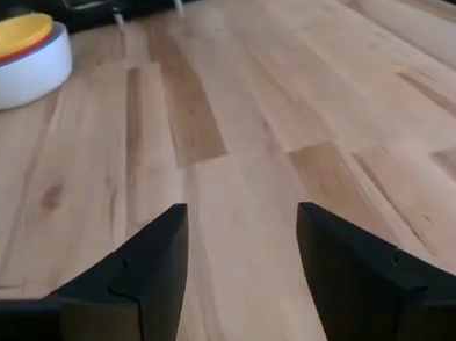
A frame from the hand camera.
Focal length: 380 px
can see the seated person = False.
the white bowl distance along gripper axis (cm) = 34.5
